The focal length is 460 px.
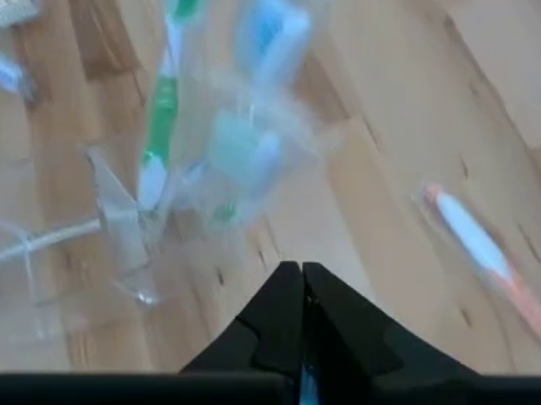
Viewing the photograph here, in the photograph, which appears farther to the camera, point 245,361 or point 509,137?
point 509,137

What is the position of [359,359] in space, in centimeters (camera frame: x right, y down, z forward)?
(1.2, 2.2, 6.3)

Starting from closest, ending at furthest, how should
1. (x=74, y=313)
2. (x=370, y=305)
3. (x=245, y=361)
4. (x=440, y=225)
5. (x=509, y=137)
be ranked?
1. (x=245, y=361)
2. (x=370, y=305)
3. (x=74, y=313)
4. (x=440, y=225)
5. (x=509, y=137)

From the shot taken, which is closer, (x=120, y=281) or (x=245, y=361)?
(x=245, y=361)

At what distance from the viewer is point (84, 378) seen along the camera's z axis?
0.115 feet

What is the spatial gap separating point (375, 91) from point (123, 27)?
0.602ft

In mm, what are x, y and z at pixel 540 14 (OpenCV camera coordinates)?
(196, -136, 336)

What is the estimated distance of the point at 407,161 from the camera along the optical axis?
0.294 m

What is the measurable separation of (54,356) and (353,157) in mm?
211

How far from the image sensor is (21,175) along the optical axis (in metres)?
0.285

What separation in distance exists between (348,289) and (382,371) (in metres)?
0.030

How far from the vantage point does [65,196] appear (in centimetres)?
28.1

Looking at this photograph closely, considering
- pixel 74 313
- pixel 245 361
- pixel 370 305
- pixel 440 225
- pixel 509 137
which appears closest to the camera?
pixel 245 361

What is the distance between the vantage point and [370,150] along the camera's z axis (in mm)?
296

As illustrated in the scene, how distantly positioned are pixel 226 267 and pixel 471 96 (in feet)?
0.652

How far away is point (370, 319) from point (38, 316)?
23.9 centimetres

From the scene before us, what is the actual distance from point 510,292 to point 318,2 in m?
0.234

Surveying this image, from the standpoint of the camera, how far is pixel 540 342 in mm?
258

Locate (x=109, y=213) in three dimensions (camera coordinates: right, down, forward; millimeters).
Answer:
(-99, 7, 277)

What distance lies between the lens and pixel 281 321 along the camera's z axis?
0.074m

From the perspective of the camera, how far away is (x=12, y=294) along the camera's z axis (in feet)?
0.853

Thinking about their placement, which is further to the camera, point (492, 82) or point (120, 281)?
point (492, 82)

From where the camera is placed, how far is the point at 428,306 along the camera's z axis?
0.864 feet
